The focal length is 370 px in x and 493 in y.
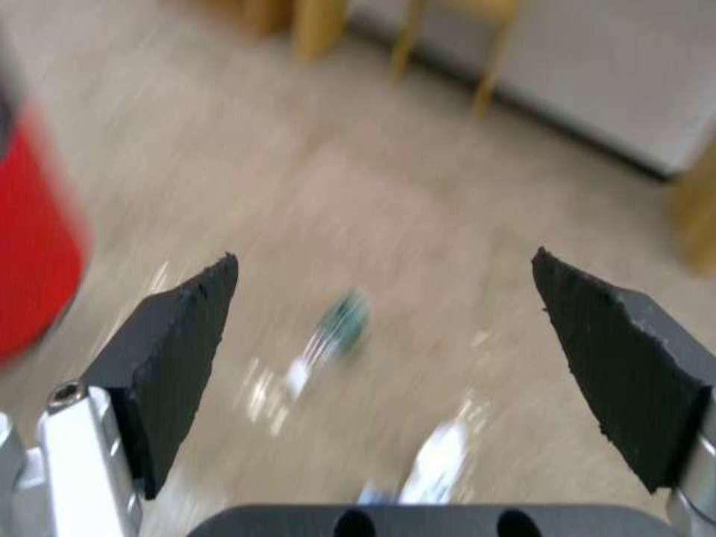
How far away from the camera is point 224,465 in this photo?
0.487 m

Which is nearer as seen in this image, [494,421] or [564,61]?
[494,421]

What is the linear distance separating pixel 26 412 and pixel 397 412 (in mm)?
507

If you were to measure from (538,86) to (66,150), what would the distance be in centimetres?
154.4

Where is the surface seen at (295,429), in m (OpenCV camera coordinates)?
(-0.093, 0.177, 0.538)

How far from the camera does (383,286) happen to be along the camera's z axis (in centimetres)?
74.0

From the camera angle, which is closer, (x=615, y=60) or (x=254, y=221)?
(x=254, y=221)

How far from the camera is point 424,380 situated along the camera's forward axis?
0.631 metres

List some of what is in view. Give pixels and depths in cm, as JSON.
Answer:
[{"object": "paper", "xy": [440, 462], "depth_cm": 50.3}, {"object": "bottle", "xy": [343, 324], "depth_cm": 59.8}]

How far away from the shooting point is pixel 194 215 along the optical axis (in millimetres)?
723

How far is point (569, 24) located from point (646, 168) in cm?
52.5

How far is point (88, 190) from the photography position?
0.693m

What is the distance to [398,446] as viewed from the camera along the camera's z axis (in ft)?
1.810

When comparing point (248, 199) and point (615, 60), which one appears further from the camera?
point (615, 60)

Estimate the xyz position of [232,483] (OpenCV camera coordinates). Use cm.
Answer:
(-16.7, 21.2, 47.7)

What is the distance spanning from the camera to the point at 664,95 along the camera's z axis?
1292 mm

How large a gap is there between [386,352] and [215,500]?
1.044 ft

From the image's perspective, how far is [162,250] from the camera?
0.654 m
